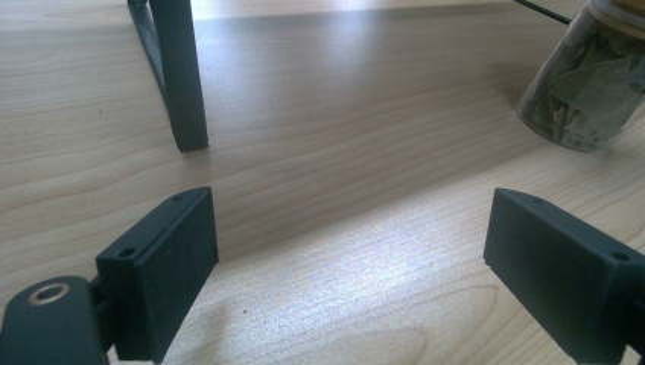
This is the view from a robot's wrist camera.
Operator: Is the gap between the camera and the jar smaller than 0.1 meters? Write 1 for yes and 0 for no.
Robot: 0
